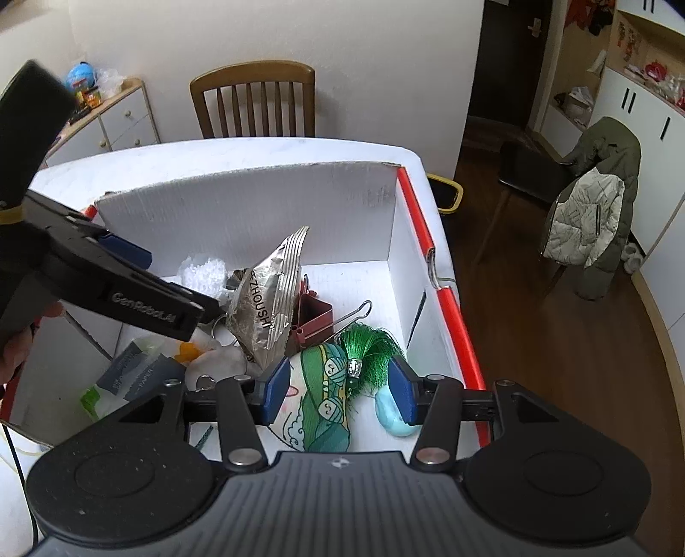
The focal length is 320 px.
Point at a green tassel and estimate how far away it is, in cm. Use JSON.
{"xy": [364, 343], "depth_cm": 22.3}
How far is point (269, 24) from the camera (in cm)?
79.6
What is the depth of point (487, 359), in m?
1.07
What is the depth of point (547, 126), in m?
2.04
